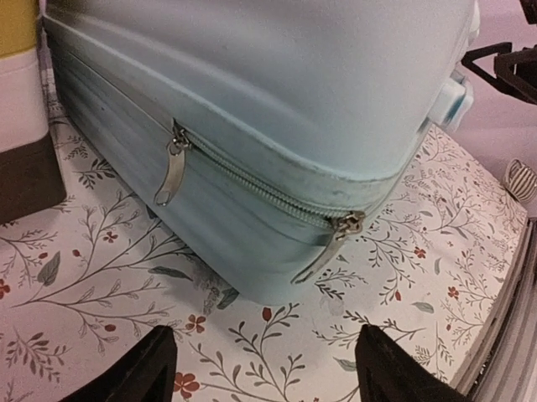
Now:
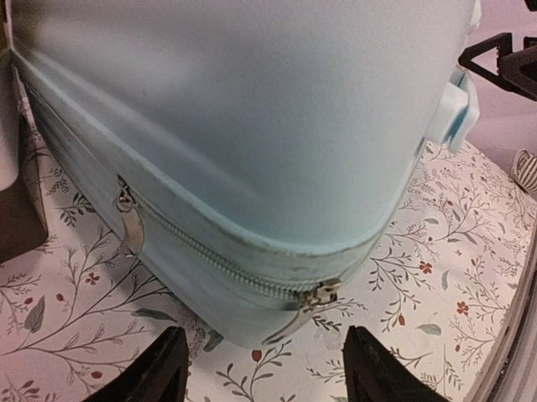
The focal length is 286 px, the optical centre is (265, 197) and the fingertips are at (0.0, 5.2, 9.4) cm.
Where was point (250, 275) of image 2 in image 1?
[295, 201]
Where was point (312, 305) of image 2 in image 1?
[343, 230]
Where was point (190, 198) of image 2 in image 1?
[253, 132]
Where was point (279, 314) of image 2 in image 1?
[308, 251]
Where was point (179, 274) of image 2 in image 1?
[206, 224]
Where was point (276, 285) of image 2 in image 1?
[316, 210]
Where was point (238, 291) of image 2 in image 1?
[276, 223]
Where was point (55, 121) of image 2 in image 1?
[96, 81]
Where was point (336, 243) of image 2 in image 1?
[367, 174]
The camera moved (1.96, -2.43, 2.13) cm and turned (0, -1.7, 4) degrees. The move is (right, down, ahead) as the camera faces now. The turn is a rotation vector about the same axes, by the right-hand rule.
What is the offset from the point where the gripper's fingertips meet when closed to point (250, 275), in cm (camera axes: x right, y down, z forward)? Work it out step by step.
Match in image 1: (295, 201)
Lens distortion: small
With the camera's turn undone = (295, 201) rotated by (0, 1.7, -4) degrees = (304, 199)
Disparity in y = 199 - 275 = -76 px
Pixels from centre = 199 - 197 = 2 px
Depth = (focal length * move down - pixels from centre * move ahead) / disparity = (286 * (-2.43) - 2 * 2.13) / (-76) = (-694.98 - 4.26) / (-76) = -699.24 / (-76) = 9.2 cm
Right of the camera = (x - centre x) * depth / focal length = (250 - 265) * 9.2 / 286 = -0.5 cm
Down from the camera = (y - centre y) * depth / focal length = (275 - 197) * 9.2 / 286 = 2.5 cm
Offset = (right, down, depth) - fingertips = (-0.5, 2.5, 9.2) - (0.0, 5.2, 9.4) = (-0.5, -2.7, -0.2) cm
Between the fingers? no
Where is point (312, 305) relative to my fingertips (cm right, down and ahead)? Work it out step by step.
Match in image 1: (343, 230)
Lens distortion: small
With the camera's turn undone = (343, 230) rotated by (0, 1.7, -4) degrees = (354, 224)
Disparity in y = 224 - 305 = -81 px
Pixels from centre = 224 - 197 = 27 px
Depth = (focal length * move down - pixels from centre * move ahead) / disparity = (286 * (-2.43) - 27 * 2.13) / (-81) = (-694.98 - 57.51) / (-81) = -752.49 / (-81) = 9.3 cm
Right of the camera ~ 1.6 cm
Down from the camera ~ 3.7 cm
Offset = (right, down, depth) - fingertips = (1.6, 3.7, 9.3) - (0.0, 5.2, 9.4) = (1.6, -1.5, -0.1) cm
Between the fingers? maybe
